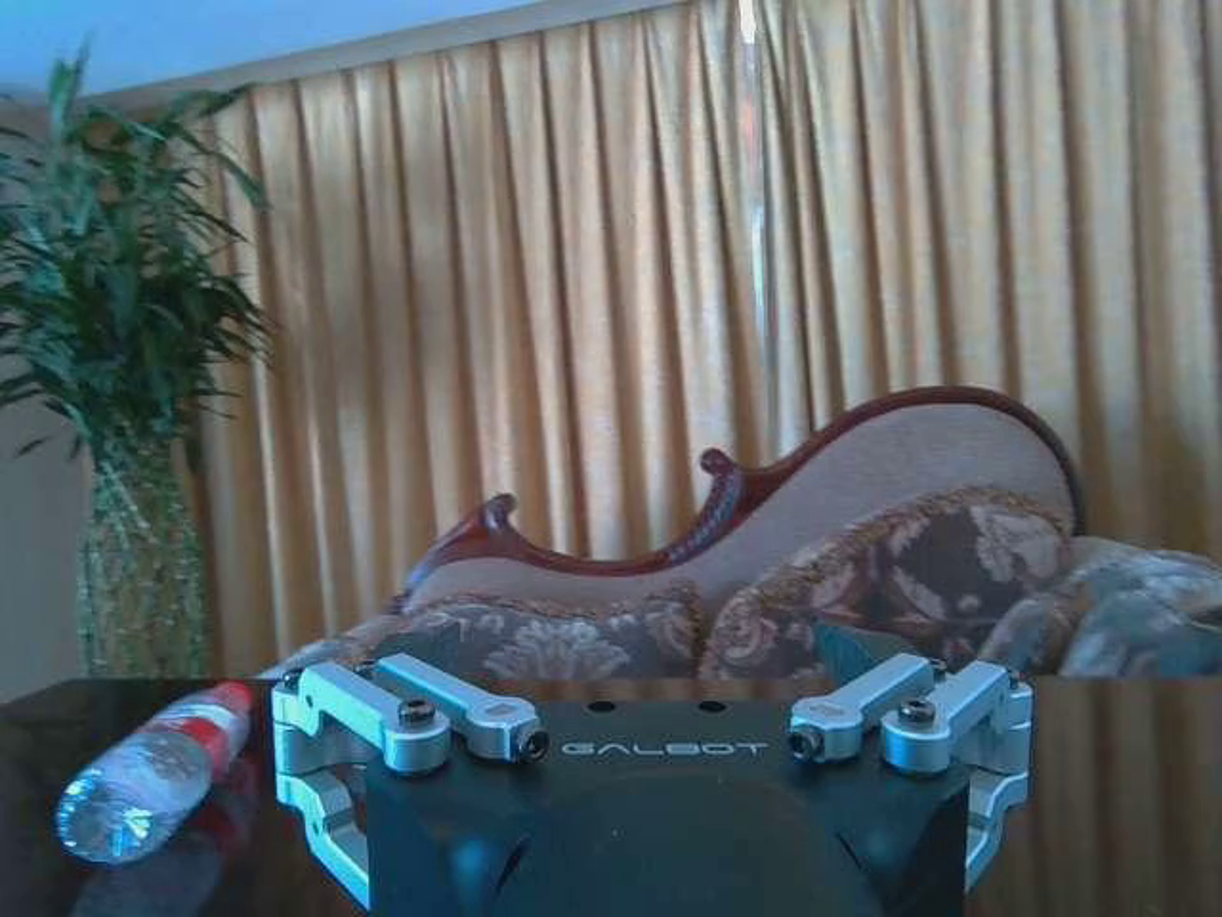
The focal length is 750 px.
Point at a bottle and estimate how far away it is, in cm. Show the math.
Pixel: (155, 770)
Endpoints: (127, 738), (195, 807)
Apparent size = √((195 - 127)² + (807 - 738)²) = 97 px
Actual size ≈ 6.0 cm
Distance = focal length · actual size / apparent size = 750 · 6.0 / 97 = 46.4 cm
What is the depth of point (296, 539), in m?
2.677
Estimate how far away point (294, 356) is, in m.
2.645
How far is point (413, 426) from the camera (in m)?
2.585
